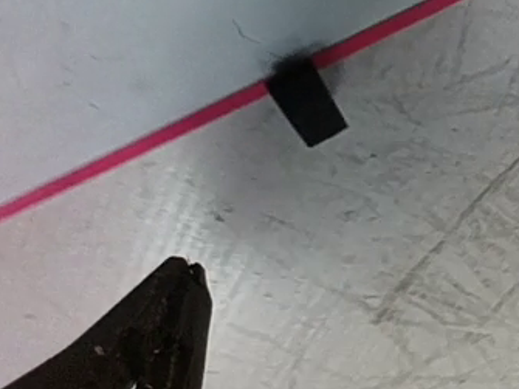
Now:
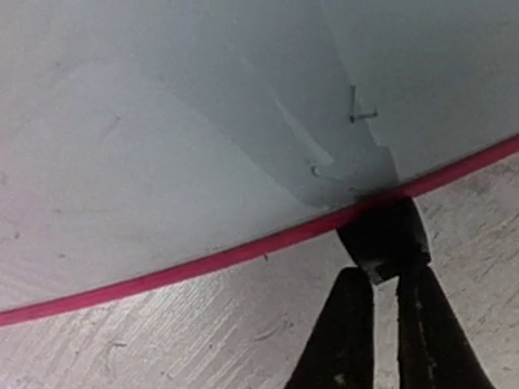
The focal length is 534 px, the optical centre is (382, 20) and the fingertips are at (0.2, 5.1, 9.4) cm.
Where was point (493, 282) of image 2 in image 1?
[420, 51]
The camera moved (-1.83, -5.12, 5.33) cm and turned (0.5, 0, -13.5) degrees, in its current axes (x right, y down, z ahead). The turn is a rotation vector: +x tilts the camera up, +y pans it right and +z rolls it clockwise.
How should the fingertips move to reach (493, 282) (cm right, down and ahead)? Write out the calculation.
In image 1: (420, 51)
Lens distortion: too large to triangulate
Depth by eye ≈ 12.1 cm
Right of the camera ≈ 2.8 cm
Down from the camera ≈ 6.6 cm
From the fingertips = (right, down, depth) - fingertips = (2.8, 6.6, 12.1) - (0.2, 5.1, 9.4) = (2.6, 1.5, 2.7) cm
Between the fingers? no
